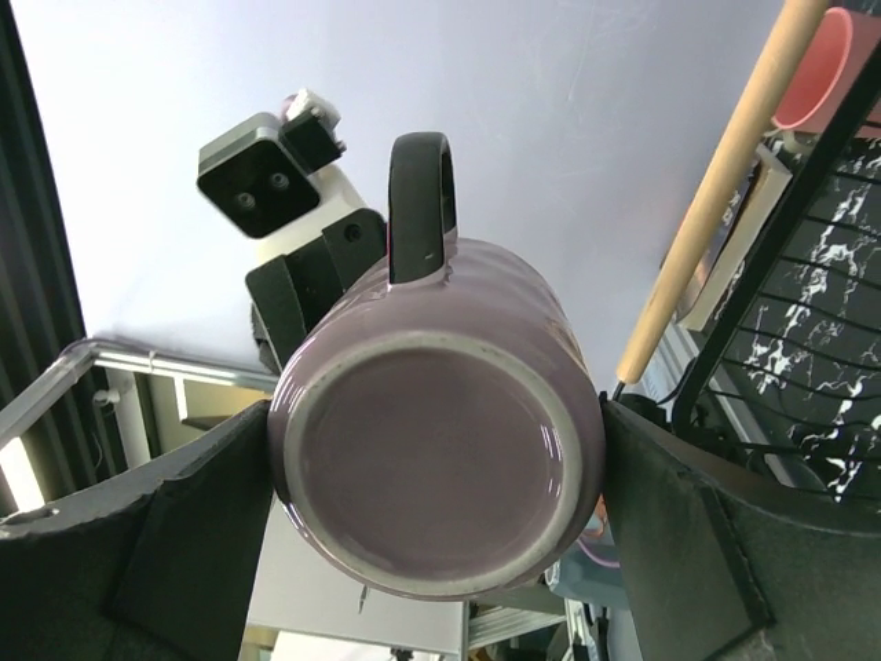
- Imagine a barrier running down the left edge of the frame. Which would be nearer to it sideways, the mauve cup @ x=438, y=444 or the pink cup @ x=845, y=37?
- the mauve cup
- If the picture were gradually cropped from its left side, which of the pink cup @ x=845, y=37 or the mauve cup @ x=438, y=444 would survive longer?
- the pink cup
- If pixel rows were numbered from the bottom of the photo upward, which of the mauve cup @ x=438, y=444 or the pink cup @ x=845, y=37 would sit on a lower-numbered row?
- the mauve cup
